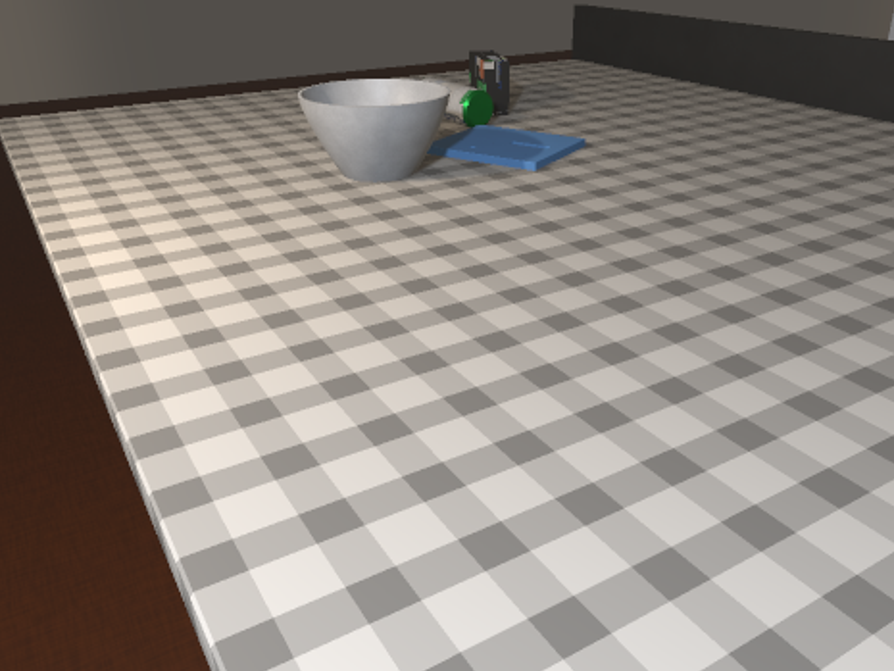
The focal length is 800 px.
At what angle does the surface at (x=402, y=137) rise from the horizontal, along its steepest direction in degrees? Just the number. 66
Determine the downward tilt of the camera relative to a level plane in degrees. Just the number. 27
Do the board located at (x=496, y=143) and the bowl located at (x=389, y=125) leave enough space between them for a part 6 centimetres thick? no
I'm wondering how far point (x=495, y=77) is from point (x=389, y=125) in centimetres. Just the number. 39
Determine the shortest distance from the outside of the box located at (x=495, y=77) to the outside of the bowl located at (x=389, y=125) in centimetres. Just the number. 24
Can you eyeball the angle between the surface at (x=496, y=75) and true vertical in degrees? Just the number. 0
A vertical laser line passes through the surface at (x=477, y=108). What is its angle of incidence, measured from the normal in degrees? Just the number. 89
